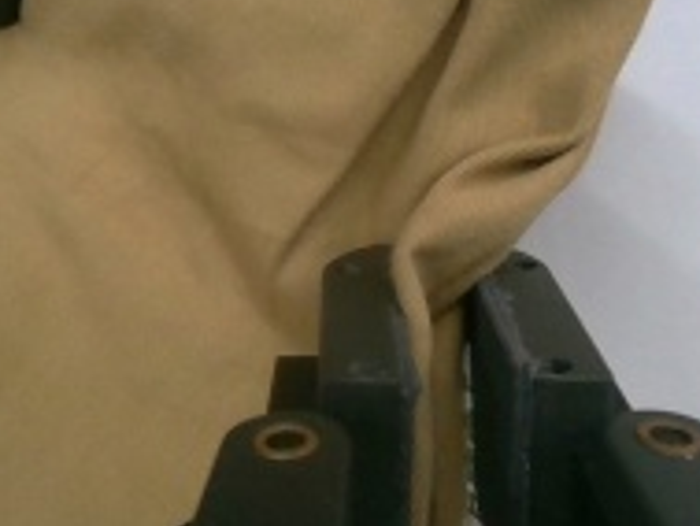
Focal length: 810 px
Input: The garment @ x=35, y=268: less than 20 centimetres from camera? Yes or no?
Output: Yes.
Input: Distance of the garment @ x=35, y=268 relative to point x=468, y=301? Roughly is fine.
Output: 7 centimetres.
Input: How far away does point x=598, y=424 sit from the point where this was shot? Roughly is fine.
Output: 7 centimetres.
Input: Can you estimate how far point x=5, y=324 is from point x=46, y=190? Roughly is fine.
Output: 2 centimetres.
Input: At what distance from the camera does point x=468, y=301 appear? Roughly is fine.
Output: 9 centimetres.
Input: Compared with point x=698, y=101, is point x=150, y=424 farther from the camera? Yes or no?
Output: No.
